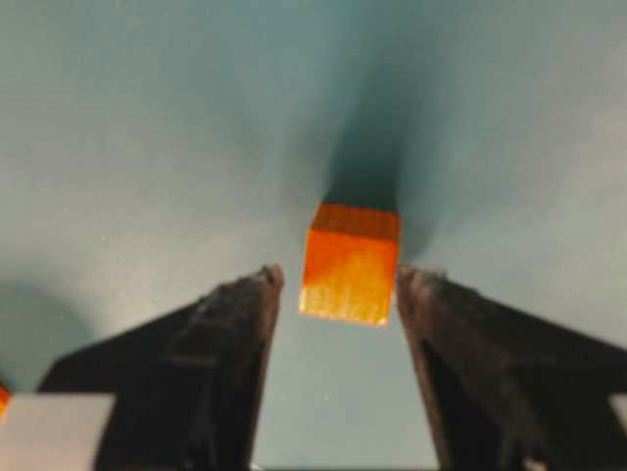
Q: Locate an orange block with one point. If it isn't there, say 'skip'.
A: column 350, row 262
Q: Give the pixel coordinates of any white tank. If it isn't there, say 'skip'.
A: skip
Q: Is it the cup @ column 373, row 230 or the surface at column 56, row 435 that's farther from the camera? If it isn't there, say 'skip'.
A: skip
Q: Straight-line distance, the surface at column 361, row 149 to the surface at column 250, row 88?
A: 32 mm.
